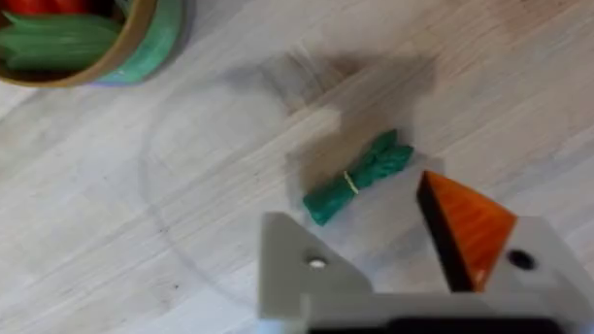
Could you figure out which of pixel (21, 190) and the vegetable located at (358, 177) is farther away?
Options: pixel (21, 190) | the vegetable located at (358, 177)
pixel (21, 190)
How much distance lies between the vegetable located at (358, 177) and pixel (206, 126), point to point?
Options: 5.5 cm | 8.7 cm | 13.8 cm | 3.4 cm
13.8 cm
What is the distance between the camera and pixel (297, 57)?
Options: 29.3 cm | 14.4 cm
29.3 cm
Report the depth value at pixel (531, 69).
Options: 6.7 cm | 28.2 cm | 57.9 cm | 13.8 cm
28.2 cm
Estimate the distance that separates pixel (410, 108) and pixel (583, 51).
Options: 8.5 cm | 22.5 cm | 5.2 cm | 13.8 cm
13.8 cm
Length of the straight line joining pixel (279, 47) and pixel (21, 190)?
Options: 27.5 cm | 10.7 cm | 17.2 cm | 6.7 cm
27.5 cm
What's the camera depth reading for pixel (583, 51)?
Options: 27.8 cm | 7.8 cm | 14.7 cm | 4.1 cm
27.8 cm
